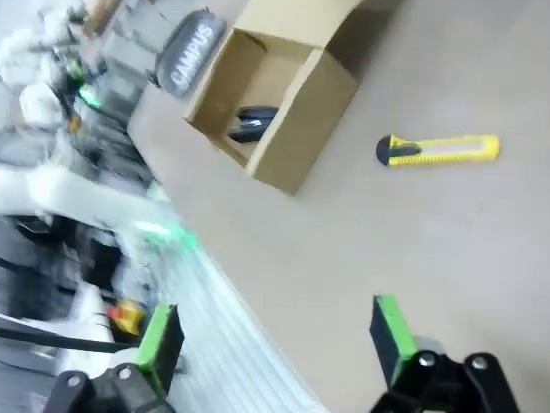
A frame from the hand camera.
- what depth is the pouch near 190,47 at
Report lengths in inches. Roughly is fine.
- approximately 31 in
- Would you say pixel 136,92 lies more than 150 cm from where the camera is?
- yes
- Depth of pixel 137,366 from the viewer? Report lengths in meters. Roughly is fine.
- approximately 0.10 m
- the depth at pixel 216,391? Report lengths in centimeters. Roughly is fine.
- approximately 71 cm
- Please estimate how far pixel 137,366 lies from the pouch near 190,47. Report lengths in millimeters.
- approximately 816 mm
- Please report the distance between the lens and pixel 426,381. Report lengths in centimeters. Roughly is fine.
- approximately 9 cm
